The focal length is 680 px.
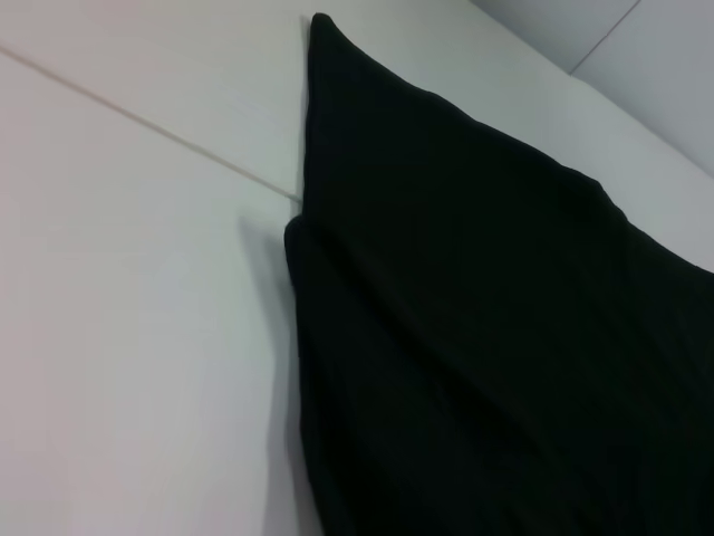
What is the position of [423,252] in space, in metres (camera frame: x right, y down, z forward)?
(0.037, -0.009, 0.334)

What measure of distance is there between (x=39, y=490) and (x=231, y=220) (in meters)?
0.131

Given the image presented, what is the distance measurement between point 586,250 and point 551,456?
0.216 m

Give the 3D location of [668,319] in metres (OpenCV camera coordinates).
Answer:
(0.220, 0.033, 0.472)

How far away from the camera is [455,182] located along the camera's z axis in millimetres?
413

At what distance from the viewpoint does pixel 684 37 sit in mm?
862

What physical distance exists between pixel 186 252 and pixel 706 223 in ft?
2.290

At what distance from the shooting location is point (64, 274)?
20.2 cm

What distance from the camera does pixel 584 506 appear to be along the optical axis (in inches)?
10.98

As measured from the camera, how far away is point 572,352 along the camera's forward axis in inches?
14.19

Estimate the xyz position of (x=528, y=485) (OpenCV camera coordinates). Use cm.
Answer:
(7.0, 8.3, 26.5)

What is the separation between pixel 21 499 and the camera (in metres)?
0.155

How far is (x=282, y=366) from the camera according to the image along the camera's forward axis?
0.231 m

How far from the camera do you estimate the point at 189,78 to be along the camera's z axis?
31.6cm

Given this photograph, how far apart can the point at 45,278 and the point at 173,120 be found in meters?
0.112

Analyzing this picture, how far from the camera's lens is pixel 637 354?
40.7cm

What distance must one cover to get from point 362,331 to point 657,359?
24.7cm

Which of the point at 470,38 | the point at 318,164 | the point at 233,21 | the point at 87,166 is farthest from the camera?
the point at 470,38

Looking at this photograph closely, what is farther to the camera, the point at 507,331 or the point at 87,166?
the point at 507,331

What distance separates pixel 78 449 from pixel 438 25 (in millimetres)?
562

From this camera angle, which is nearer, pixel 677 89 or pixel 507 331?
pixel 507 331

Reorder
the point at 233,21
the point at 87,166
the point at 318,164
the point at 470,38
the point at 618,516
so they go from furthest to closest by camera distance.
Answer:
1. the point at 470,38
2. the point at 233,21
3. the point at 318,164
4. the point at 618,516
5. the point at 87,166
